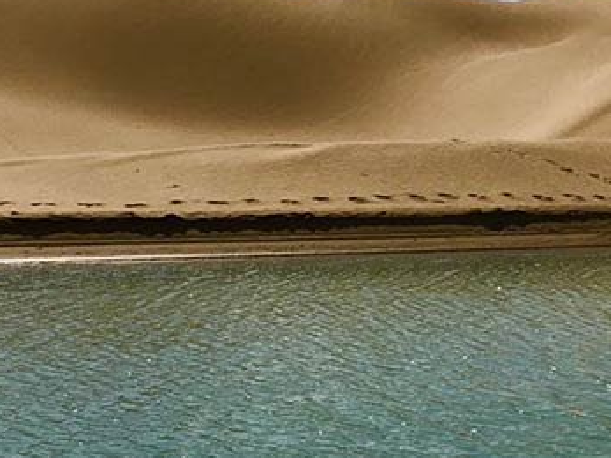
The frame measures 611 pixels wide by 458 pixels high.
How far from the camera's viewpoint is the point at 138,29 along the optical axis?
50639 mm

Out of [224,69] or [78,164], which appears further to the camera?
[224,69]

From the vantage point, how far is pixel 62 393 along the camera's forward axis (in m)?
11.1

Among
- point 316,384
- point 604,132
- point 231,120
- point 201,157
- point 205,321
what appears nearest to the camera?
point 316,384

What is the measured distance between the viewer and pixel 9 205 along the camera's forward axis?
2321 centimetres

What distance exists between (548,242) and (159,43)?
31.1 meters

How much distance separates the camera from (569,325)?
543 inches

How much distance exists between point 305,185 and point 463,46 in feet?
96.9

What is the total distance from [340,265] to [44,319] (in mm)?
6078

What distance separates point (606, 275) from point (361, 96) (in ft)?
101

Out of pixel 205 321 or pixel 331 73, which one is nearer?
pixel 205 321

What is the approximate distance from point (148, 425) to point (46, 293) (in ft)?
24.2

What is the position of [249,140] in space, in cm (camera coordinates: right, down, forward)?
(-194, -307, 4233)

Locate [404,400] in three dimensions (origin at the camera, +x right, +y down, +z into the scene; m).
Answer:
(0.84, 1.46, 10.53)

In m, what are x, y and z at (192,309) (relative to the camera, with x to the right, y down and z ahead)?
(-1.41, 1.00, 15.45)

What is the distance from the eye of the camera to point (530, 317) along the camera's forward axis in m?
14.3

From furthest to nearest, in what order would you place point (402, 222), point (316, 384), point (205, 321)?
point (402, 222) → point (205, 321) → point (316, 384)

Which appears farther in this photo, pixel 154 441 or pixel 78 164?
pixel 78 164

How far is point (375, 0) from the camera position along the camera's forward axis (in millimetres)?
56068

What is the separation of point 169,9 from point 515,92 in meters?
16.0

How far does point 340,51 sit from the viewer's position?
50984 mm

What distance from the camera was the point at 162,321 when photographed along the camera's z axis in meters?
14.6

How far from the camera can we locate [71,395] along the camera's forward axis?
11.0m
